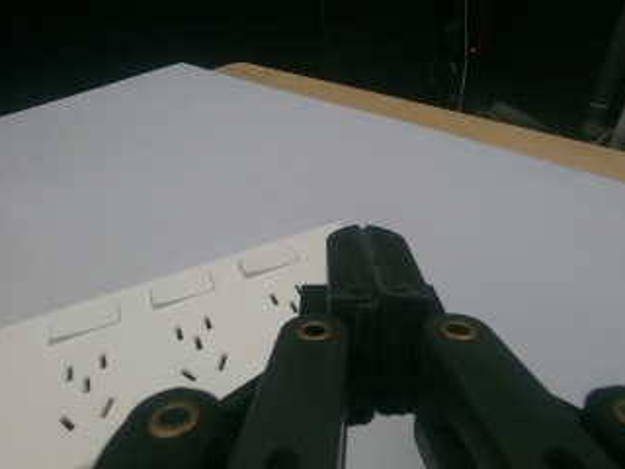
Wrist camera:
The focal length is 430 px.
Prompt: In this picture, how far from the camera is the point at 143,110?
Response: 47.8 centimeters

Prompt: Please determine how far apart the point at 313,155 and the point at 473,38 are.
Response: 190.4 centimeters

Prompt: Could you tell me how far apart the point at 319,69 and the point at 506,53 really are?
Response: 96.3 centimeters

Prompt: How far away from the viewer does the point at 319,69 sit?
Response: 146.8 centimeters

